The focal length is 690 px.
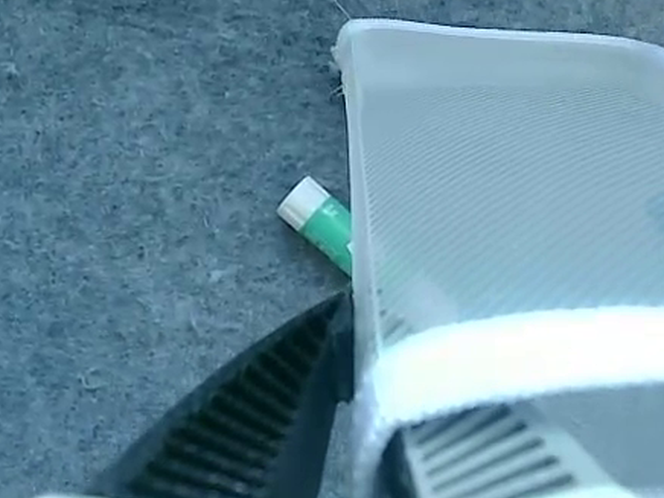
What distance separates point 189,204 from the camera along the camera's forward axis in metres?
0.295

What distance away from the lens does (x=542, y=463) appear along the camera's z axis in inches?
3.41

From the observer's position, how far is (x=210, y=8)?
288 millimetres

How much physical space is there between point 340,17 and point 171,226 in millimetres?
113

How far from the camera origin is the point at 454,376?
100 mm

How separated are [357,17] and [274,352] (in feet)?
0.664

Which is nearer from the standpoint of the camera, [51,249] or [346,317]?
[346,317]

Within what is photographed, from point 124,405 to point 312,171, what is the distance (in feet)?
0.422

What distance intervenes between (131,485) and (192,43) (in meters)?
0.236

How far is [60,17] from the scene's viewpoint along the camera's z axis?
11.56 inches

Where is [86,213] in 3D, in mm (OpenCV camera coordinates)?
(-104, -15, 300)

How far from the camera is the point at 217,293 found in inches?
11.72

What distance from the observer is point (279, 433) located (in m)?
0.099

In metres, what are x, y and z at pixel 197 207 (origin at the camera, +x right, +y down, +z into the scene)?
(-0.057, -0.017, 0.295)

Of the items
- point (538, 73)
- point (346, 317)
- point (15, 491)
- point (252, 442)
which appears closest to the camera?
point (252, 442)

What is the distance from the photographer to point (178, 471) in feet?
0.295

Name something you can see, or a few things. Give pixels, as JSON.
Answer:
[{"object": "pouch", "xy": [542, 197]}]
